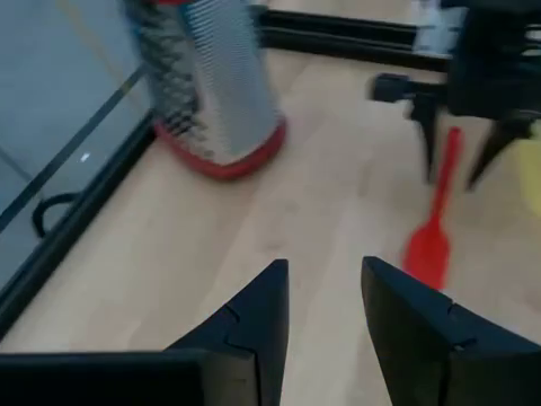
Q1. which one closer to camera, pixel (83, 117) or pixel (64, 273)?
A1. pixel (64, 273)

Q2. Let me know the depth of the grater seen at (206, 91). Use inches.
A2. 12.9 inches

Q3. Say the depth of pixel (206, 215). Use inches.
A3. 15.4 inches

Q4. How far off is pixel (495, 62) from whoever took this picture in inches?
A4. 10.4 inches

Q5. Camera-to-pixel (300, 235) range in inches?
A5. 14.3 inches

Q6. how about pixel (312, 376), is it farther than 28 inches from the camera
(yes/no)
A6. no

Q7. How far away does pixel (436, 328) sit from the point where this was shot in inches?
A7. 2.5 inches

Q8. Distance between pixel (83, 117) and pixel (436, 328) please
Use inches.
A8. 81.8 inches

